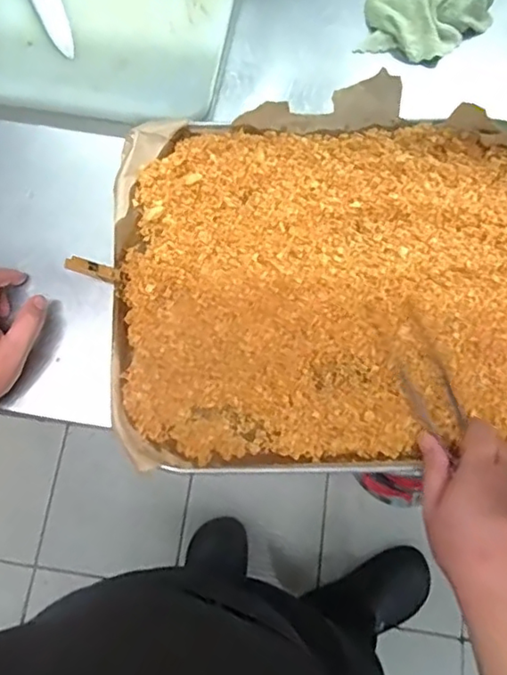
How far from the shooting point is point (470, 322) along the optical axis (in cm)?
60.1

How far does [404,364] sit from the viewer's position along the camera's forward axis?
1.950 ft

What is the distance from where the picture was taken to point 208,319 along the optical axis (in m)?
0.594

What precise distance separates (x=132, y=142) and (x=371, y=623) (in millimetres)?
1134

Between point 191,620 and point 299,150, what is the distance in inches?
18.20

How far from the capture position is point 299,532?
1.479m

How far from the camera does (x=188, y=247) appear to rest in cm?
61.7

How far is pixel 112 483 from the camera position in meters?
1.486

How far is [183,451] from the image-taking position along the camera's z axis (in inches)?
21.99

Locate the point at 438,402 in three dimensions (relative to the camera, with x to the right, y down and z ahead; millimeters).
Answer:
(176, 58, 585)

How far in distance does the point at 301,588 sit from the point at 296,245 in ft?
3.455

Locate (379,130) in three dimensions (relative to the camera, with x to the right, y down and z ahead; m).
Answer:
(0.140, -0.235, 0.644)

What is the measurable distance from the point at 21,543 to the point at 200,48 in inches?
51.52

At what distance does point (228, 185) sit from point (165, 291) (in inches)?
5.43

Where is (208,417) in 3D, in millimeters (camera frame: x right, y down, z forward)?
(-44, 72, 583)

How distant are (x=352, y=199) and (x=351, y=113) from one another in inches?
3.89

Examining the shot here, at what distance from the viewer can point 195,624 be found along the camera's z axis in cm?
41.0

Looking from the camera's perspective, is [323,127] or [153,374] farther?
[323,127]

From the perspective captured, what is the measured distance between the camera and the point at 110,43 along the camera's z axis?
0.651m

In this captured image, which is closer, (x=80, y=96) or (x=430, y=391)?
(x=430, y=391)

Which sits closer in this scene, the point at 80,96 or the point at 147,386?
the point at 147,386
